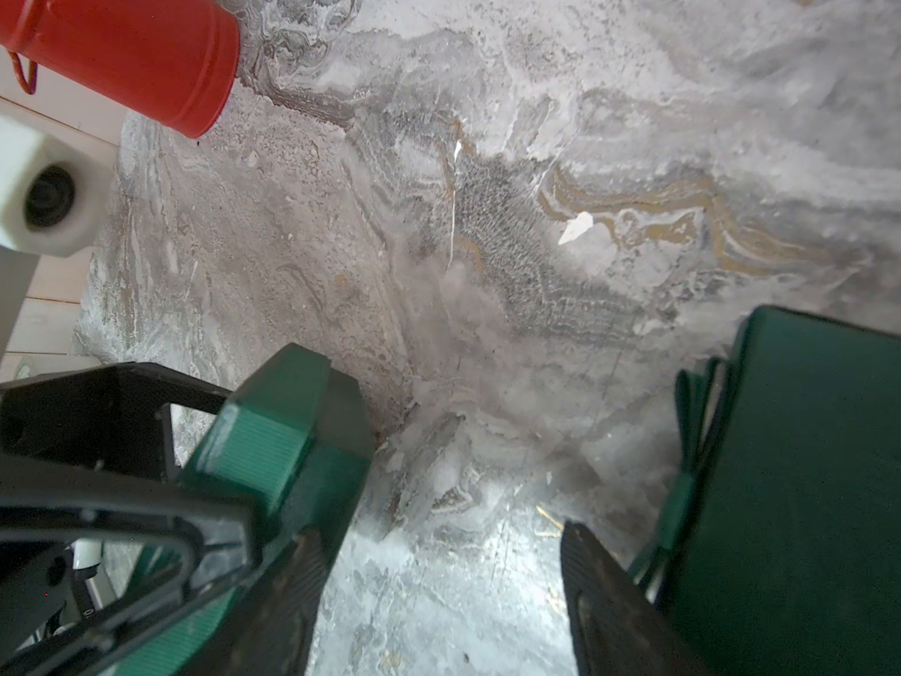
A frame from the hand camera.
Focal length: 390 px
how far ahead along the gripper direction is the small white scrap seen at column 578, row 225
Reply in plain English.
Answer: Ignoring sideways offset, the small white scrap seen at column 578, row 225 is ahead of the fingertips along the gripper's axis by 7.1 cm.
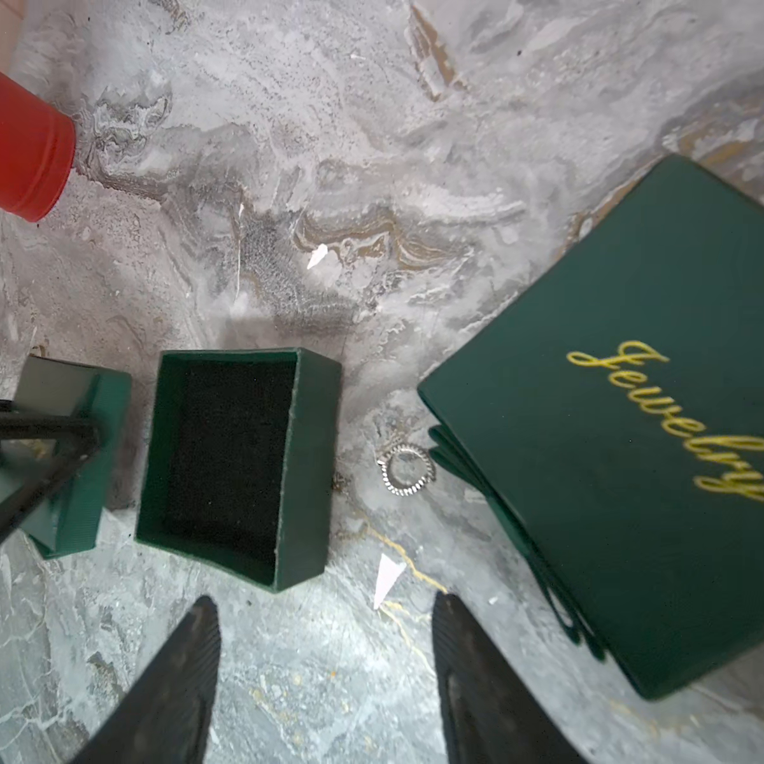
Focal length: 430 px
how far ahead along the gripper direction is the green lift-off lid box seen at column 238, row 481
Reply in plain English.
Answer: Ignoring sideways offset, the green lift-off lid box seen at column 238, row 481 is ahead of the fingertips along the gripper's axis by 8.7 cm.
